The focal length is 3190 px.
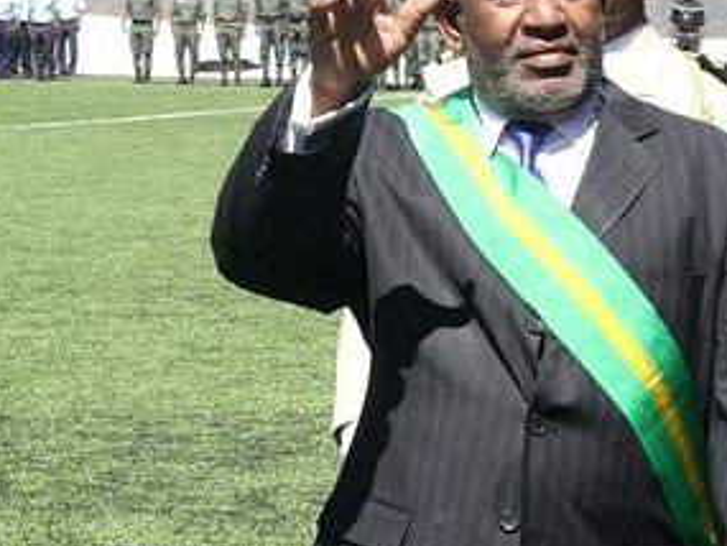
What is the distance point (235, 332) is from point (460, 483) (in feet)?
36.1

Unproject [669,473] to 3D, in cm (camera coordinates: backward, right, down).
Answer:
(-399, 38, 25)

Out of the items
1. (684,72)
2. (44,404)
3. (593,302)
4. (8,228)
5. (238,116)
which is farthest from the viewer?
(238,116)

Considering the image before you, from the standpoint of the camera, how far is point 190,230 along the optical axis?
2041cm

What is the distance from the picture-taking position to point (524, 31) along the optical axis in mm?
3948

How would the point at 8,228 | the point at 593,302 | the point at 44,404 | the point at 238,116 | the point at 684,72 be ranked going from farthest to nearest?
the point at 238,116
the point at 8,228
the point at 44,404
the point at 684,72
the point at 593,302

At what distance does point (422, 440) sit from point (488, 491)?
0.37ft

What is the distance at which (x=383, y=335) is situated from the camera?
13.4 feet

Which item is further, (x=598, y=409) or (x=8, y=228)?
(x=8, y=228)

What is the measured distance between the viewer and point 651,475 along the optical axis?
399 cm

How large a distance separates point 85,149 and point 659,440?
82.5 feet

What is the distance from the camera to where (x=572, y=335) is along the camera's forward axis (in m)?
3.94

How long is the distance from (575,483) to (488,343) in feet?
0.69

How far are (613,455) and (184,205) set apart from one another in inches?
732

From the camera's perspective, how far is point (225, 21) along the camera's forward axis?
4700 cm

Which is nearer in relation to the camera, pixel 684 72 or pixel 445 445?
pixel 445 445

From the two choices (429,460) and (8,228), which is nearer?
(429,460)

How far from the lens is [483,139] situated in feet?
13.4

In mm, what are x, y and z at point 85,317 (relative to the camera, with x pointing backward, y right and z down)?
(-15354, -1333, 215)

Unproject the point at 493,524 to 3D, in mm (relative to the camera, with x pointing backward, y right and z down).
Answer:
(-3957, 162, 313)

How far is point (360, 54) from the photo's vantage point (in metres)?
3.86

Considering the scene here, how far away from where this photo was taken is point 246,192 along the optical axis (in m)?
4.01

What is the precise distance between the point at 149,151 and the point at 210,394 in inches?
634
